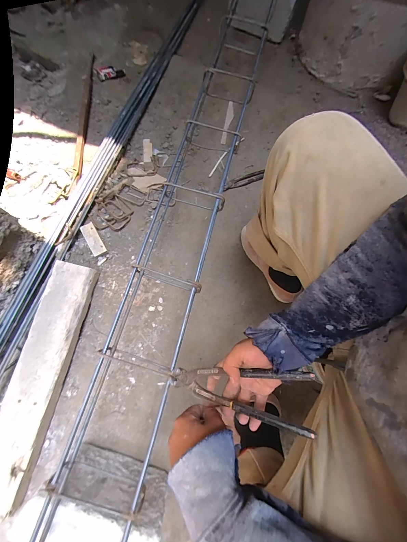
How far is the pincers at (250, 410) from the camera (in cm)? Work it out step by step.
Endpoints: (171, 373), (314, 380)
True span ≈ 21.2 cm
Apparent span = √((314 − 171)² + (380 − 373)²) = 143 px
Focal length ≈ 230 px
Depth = focal length × true span ÷ apparent span = 230 × 21.2 ÷ 143 = 34.1 cm
